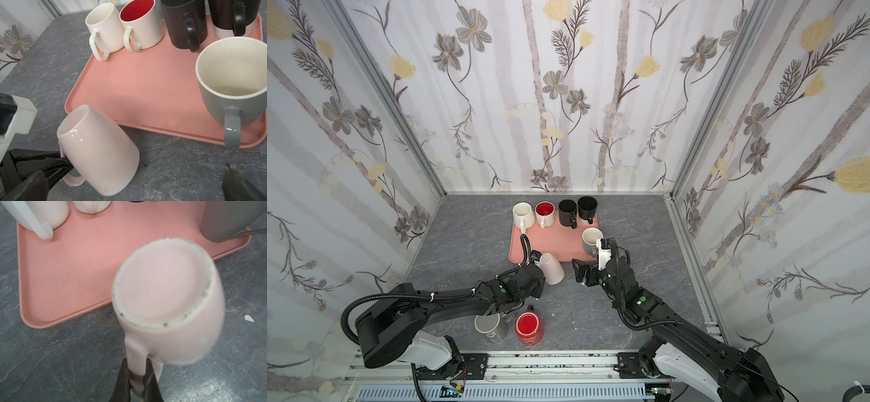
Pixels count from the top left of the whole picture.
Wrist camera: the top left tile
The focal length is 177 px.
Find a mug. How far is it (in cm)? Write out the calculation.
Position in the image: (99, 146)
Edge pixels: (59, 126), (127, 184)
Size in the image = sqrt((127 - 59)^2 + (184 - 126)^2) = 89 px
Real size: about 11.4 cm
Depth = focal length * real size / size in the image = 177 * 11.4 / 89 = 22.7 cm
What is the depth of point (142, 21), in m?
0.363
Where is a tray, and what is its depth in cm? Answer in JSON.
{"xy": [134, 80], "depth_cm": 37.8}
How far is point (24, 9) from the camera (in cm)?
71.9
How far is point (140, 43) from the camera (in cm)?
40.4
